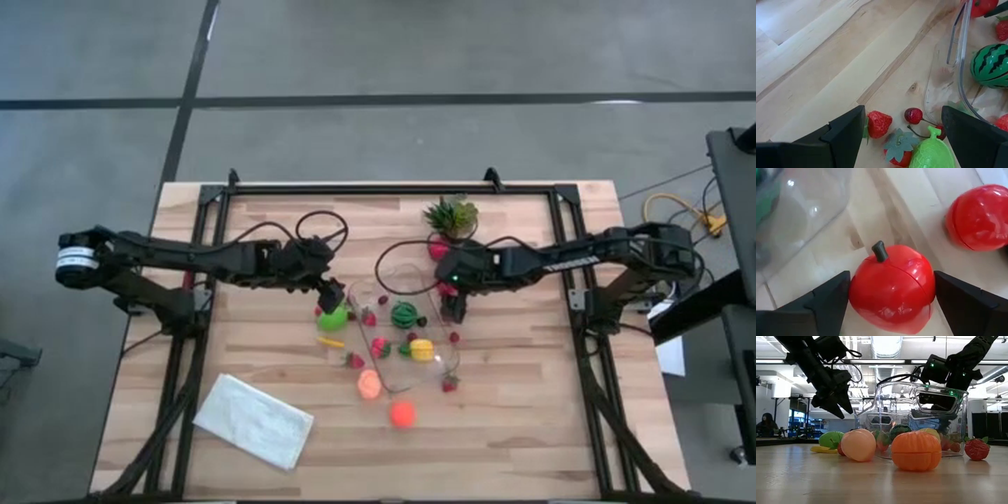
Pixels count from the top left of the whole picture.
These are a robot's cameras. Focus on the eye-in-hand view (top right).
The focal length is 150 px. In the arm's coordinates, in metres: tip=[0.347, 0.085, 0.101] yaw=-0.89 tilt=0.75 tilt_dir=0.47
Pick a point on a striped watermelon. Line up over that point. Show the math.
Striped watermelon: pixel (997, 65)
Going straight down, the gripper lands at: (887, 124)
Error right in the image ≈ 0.131 m
Error up in the image ≈ 0.068 m
Image right, in the arm's axes = (cos(yaw), sin(yaw)) = (cos(-0.89), sin(-0.89)) = (0.629, -0.777)
Image up, in the arm's axes = (-sin(yaw), cos(yaw)) = (0.777, 0.629)
Move = error right × image right + error up × image up = 0.131 × (0.629, -0.777) + 0.068 × (0.777, 0.629) = (0.135, -0.059) m
Goal = tip + move = (0.347, 0.085) + (0.135, -0.059) = (0.482, 0.026) m
Distance to move = √(0.135² + (-0.059)²) = 0.147 m
Lined up before moving (within 0.02 m)? 0.147 ≥ 0.02, so no
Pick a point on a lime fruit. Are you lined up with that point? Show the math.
Lime fruit: pixel (933, 151)
Going straight down, the gripper lands at: (887, 124)
Error right in the image ≈ 0.048 m
Error up in the image ≈ -0.030 m
Image right, in the arm's axes = (cos(yaw), sin(yaw)) = (cos(-0.89), sin(-0.89)) = (0.629, -0.777)
Image up, in the arm's axes = (-sin(yaw), cos(yaw)) = (0.777, 0.629)
Move = error right × image right + error up × image up = 0.048 × (0.629, -0.777) + (-0.030) × (0.777, 0.629) = (0.007, -0.056) m
Goal = tip + move = (0.347, 0.085) + (0.007, -0.056) = (0.354, 0.029) m
Distance to move = √(0.007² + (-0.056)²) = 0.056 m
Lined up (within 0.02 m)? 0.056 ≥ 0.02, so no
